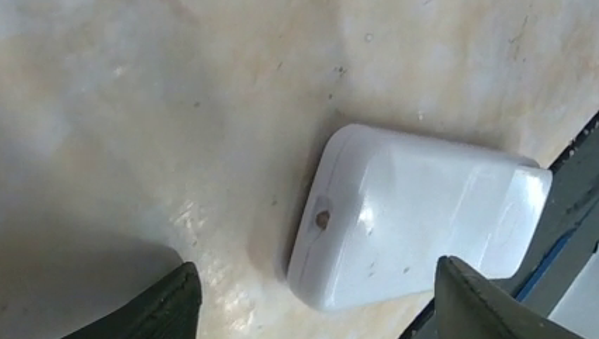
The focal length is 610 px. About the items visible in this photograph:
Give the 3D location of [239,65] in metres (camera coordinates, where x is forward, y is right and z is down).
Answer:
(0.141, -0.014, -0.024)

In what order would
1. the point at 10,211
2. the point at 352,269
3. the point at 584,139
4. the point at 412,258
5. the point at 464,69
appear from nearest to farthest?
the point at 10,211 < the point at 352,269 < the point at 412,258 < the point at 464,69 < the point at 584,139

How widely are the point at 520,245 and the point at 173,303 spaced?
183 millimetres

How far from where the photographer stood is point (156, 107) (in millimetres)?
129

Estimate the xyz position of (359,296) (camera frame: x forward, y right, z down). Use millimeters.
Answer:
(179, 18, 38)

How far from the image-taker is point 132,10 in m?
0.118

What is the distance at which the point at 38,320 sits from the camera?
125 millimetres

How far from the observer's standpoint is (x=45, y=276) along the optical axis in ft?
0.405

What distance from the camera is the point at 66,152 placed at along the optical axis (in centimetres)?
11.8

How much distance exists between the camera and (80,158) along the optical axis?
12.0 centimetres

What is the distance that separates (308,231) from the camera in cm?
16.8

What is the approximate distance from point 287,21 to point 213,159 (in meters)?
0.038

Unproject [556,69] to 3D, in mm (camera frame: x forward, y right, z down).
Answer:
(271, 116, -45)

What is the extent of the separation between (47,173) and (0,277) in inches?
0.86

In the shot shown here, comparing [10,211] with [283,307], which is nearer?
[10,211]

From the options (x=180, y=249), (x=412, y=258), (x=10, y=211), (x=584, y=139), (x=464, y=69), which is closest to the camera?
(x=10, y=211)

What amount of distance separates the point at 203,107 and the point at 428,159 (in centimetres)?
7.5

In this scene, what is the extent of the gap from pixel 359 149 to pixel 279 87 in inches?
1.10

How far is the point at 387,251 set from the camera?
17.8 centimetres

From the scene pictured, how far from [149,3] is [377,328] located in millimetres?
158

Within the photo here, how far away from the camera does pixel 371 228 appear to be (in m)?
0.169

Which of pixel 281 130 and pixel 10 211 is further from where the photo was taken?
pixel 281 130

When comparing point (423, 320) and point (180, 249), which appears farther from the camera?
point (423, 320)
